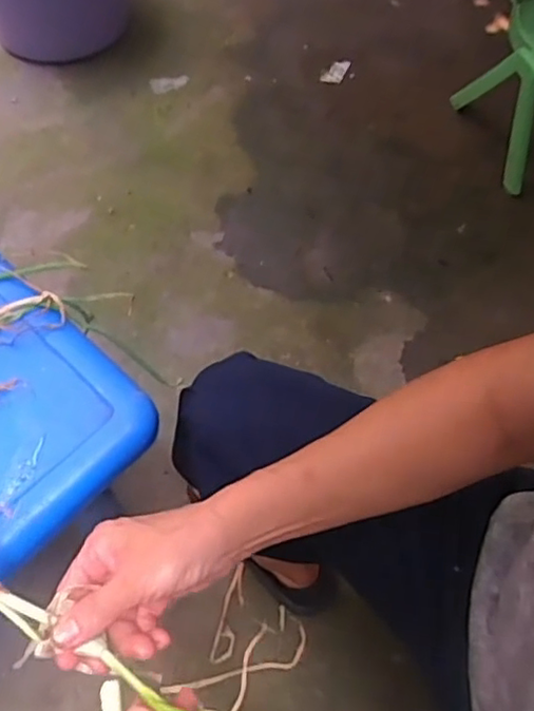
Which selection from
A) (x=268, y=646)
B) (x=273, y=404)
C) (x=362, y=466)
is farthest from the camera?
(x=268, y=646)

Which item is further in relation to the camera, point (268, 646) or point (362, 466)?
point (268, 646)

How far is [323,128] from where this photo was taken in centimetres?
141.6

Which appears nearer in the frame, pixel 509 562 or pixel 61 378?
pixel 509 562

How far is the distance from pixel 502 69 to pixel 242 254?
2.060 feet

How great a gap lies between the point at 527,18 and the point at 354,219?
51.6 cm

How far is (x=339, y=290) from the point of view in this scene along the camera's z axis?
1.22 meters

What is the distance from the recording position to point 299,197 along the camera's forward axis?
126.1 cm

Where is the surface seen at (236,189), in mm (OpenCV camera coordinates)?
(-62, -346, 1289)

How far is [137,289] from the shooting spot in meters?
1.20

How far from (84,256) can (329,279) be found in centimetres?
47.4

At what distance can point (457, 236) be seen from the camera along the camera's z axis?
1.22 metres

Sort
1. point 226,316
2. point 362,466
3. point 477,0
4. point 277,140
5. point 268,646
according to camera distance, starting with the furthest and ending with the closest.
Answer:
point 477,0 → point 277,140 → point 226,316 → point 268,646 → point 362,466

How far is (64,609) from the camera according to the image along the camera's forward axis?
0.43 m

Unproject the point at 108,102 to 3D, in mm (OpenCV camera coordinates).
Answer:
(-372, -594, 1451)

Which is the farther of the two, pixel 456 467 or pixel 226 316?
pixel 226 316

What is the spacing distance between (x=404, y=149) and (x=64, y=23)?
830mm

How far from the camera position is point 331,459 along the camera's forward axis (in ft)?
1.46

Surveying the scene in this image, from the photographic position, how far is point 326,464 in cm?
44.4

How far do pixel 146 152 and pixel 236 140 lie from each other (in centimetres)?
21.1

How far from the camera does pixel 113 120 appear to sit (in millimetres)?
1426

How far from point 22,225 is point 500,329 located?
94.9 cm

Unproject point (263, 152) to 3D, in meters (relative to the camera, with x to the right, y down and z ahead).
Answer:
(-0.008, -0.441, 1.340)
